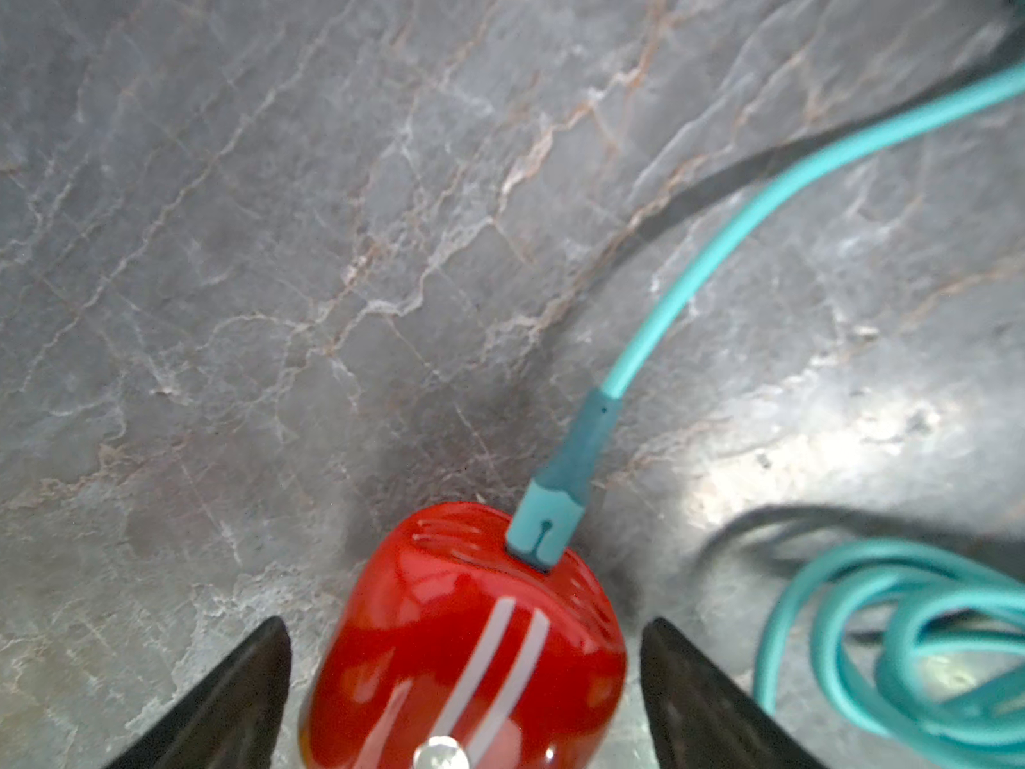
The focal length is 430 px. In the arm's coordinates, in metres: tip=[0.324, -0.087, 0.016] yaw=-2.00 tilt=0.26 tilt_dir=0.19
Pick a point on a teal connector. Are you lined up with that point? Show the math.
Teal connector: pixel (556, 512)
Spot straight below the gripper: (467, 632)
Offset right in the image ≈ 0.018 m
Offset up in the image ≈ 0.033 m
Image right, in the arm's axes = (cos(yaw), sin(yaw)) = (cos(-2.00), sin(-2.00)) = (-0.416, -0.909)
Image up, in the arm's axes = (-sin(yaw), cos(yaw)) = (0.909, -0.416)
Move = offset right × image right + offset up × image up = 0.018 × (-0.416, -0.909) + 0.033 × (0.909, -0.416) = (0.023, -0.030) m
New position = tip + move = (0.324, -0.087) + (0.023, -0.030) = (0.347, -0.117) m
Distance to move = √(0.023² + (-0.030)²) = 0.038 m
Lined up (within 0.02 m)? 0.038 ≥ 0.02, so no
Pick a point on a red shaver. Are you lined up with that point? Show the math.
Red shaver: pixel (442, 599)
Spot straight below the gripper: (467, 632)
Offset right in the image ≈ -0.001 m
Offset up in the image ≈ 0.022 m
Image right, in the arm's axes = (cos(yaw), sin(yaw)) = (cos(-2.00), sin(-2.00)) = (-0.416, -0.909)
Image up, in the arm's axes = (-sin(yaw), cos(yaw)) = (0.909, -0.416)
Move = offset right × image right + offset up × image up = -0.001 × (-0.416, -0.909) + 0.022 × (0.909, -0.416) = (0.020, -0.008) m
New position = tip + move = (0.324, -0.087) + (0.020, -0.008) = (0.344, -0.095) m
Distance to move = √(0.020² + (-0.008)²) = 0.022 m
Lined up (within 0.02 m)? 0.022 ≥ 0.02, so no
